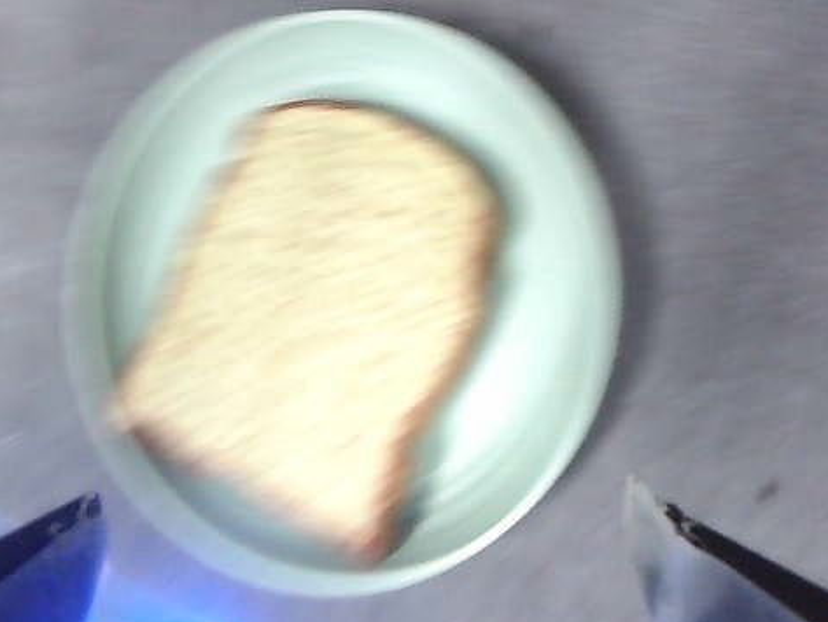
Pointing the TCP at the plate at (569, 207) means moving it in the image up.
